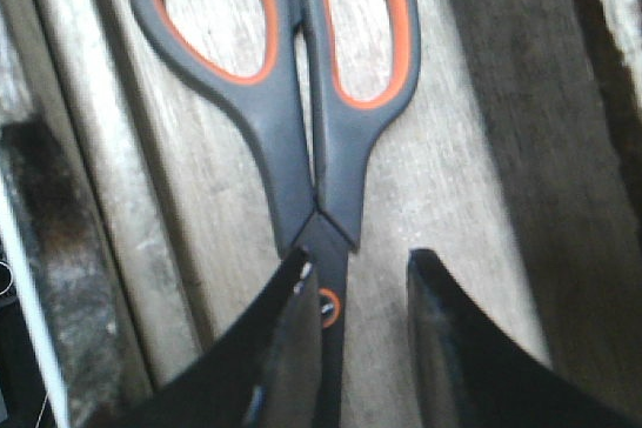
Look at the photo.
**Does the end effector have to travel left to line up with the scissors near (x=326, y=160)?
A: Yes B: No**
A: Yes

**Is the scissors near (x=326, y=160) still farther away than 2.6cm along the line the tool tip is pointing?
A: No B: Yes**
B: Yes

